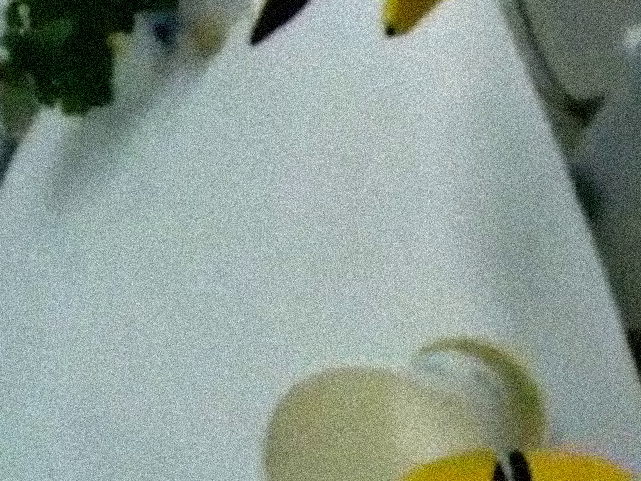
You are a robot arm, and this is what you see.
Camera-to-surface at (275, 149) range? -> 44.9 centimetres.
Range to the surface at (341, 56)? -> Looks like 49.6 centimetres.
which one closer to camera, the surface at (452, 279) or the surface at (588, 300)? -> The surface at (588, 300), it seems.
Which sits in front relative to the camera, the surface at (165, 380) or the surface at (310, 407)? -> The nearer one is the surface at (310, 407).
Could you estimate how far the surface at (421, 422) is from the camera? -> Approximately 9.2 centimetres.
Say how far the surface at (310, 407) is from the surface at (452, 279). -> Approximately 21.1 centimetres.
